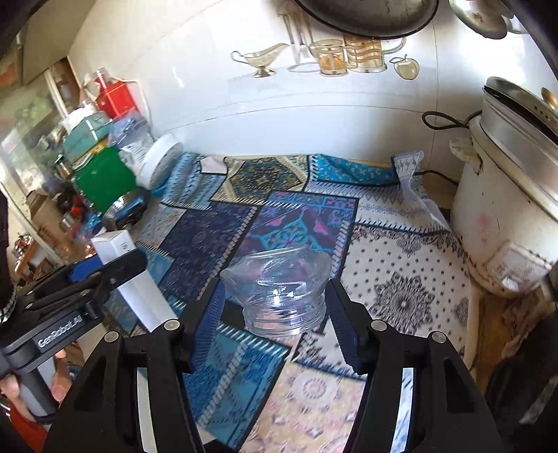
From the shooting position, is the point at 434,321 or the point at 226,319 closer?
the point at 434,321

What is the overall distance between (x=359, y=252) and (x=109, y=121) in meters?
0.806

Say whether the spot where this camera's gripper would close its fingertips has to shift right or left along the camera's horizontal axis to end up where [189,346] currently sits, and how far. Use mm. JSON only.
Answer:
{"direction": "left", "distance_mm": 32}

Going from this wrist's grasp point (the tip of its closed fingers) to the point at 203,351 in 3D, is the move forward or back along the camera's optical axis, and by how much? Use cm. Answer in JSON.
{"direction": "back", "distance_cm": 5.4}

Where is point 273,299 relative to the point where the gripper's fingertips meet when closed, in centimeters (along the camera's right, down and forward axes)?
(-0.1, -0.1, -2.1)

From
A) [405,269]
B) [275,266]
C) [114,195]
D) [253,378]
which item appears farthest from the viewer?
[114,195]

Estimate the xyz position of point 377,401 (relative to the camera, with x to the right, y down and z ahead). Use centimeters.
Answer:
(2.8, 4.6, 3.9)

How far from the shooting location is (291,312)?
109 mm

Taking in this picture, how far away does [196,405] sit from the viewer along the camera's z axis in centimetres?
22.6

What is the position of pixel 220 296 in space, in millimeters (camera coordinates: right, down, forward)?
(-28, 35, 109)

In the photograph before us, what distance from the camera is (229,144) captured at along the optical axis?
0.542 meters

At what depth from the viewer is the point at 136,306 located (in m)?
0.166

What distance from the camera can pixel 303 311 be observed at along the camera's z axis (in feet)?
0.359

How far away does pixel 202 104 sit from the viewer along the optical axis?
18.49 inches

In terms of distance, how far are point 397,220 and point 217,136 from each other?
1.593 ft

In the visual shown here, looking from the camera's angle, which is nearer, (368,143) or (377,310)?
(377,310)

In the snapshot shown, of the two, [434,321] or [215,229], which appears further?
[215,229]

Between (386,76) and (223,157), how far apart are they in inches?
18.03

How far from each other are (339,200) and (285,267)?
0.341 m

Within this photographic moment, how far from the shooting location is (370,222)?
366 mm

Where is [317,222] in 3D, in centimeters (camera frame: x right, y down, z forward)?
(8.4, -1.6, 39.9)

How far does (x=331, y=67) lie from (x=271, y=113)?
17.4 centimetres

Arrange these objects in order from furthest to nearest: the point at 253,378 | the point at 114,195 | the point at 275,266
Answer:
the point at 114,195 → the point at 253,378 → the point at 275,266

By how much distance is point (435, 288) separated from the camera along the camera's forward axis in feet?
0.823

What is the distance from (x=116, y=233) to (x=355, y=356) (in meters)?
0.170

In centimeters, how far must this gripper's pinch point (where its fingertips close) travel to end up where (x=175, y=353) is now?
7.7

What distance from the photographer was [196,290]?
14.42 inches
